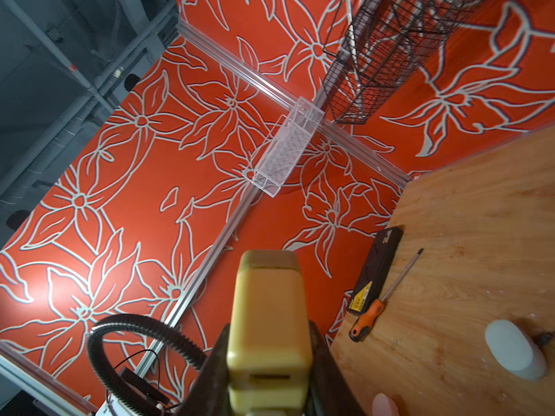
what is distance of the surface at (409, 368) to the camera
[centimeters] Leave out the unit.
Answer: 42.3
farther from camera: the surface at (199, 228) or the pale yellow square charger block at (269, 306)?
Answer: surface at (199, 228)
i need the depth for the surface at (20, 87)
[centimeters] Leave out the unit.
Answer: 196.3
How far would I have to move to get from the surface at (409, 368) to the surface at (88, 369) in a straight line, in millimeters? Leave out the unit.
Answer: 787
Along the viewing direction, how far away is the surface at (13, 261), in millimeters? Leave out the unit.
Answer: 627
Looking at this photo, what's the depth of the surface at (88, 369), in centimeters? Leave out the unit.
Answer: 62.4
